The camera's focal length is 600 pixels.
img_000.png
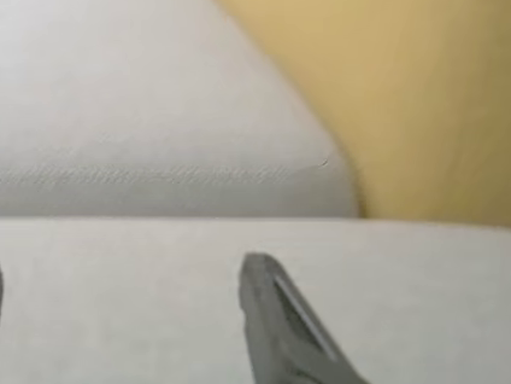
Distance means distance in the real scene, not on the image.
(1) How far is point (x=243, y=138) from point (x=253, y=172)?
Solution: 4.2 cm
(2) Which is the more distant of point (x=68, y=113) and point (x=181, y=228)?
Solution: point (x=68, y=113)
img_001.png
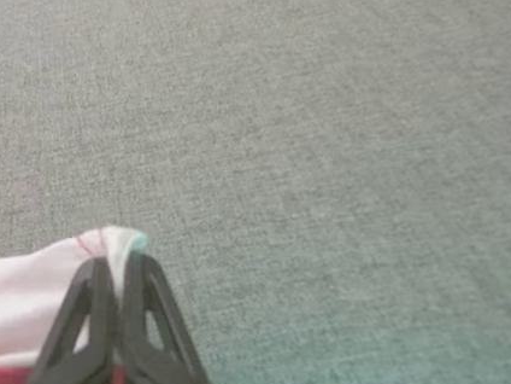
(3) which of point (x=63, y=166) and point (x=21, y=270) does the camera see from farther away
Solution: point (x=63, y=166)
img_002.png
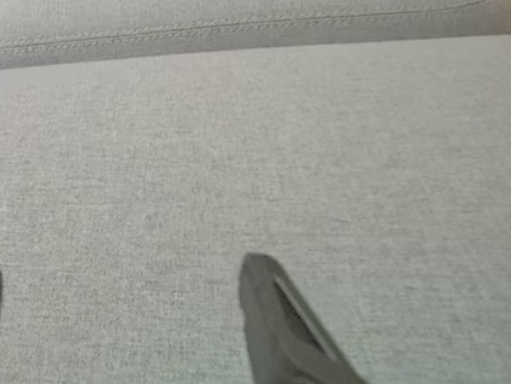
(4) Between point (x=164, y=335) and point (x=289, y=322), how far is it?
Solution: 8.8 cm
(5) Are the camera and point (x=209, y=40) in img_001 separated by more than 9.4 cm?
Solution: yes
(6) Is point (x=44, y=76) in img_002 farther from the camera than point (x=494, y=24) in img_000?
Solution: no
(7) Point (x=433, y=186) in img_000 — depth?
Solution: 54.9 cm
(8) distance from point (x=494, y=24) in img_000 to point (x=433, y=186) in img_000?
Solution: 13.5 cm
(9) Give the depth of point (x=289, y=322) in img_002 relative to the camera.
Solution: 9.6 cm
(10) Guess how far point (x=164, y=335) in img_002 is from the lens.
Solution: 17.5 cm
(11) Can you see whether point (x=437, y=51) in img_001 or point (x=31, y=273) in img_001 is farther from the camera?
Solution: point (x=437, y=51) in img_001
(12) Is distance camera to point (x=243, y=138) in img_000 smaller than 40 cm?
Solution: no
